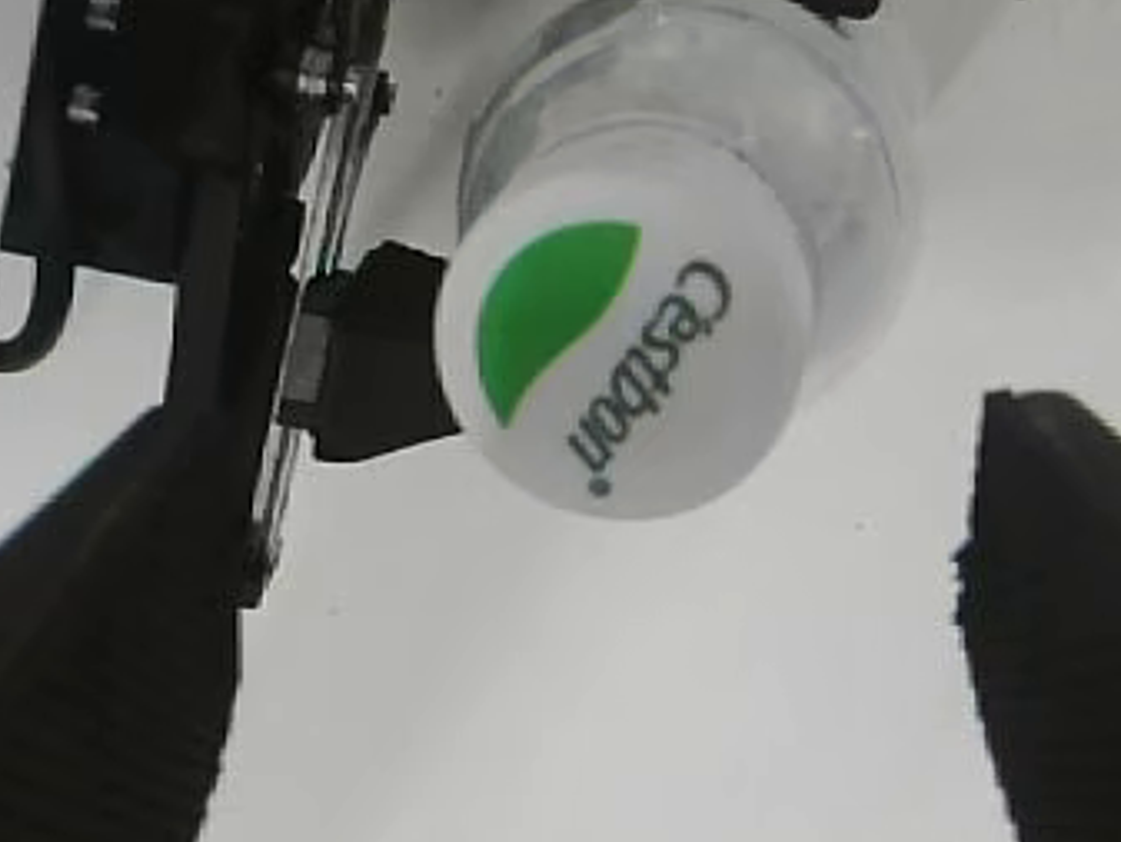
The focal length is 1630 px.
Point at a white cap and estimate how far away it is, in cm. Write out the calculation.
Pixel: (627, 307)
Opposite edges: (495, 462), (766, 191)
Size in pixels = sqrt((766 - 495)^2 + (462 - 191)^2) = 383 px
True size: about 3.3 cm
Depth = focal length * true size / size in pixels = 1630 * 3.3 / 383 = 14.0 cm
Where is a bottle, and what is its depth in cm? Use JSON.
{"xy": [686, 174], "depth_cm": 14.1}
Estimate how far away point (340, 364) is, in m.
0.24
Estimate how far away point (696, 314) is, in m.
0.14
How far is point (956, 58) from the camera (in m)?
0.31
